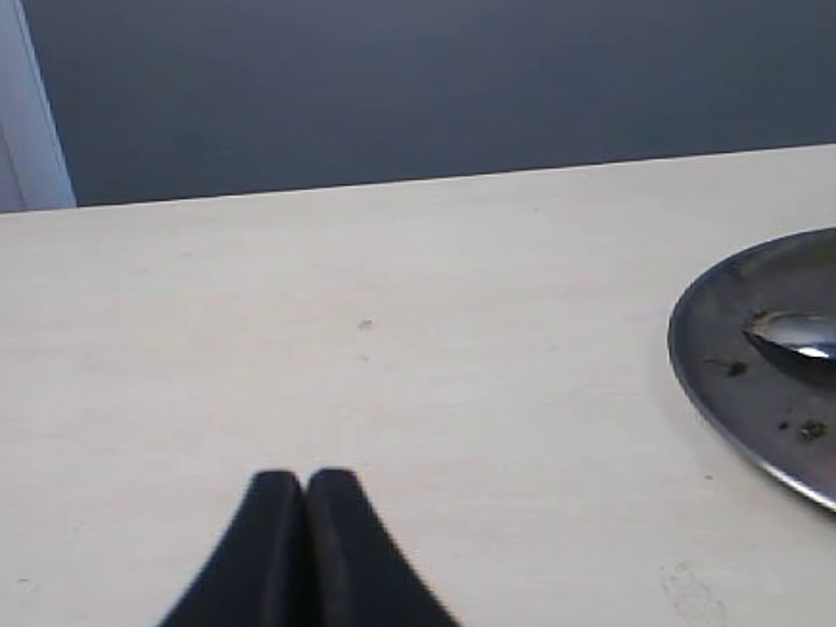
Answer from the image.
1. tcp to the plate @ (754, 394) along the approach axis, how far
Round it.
29 cm
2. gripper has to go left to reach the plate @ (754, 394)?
nope
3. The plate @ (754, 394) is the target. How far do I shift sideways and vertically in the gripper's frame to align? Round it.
21 cm right and 12 cm down
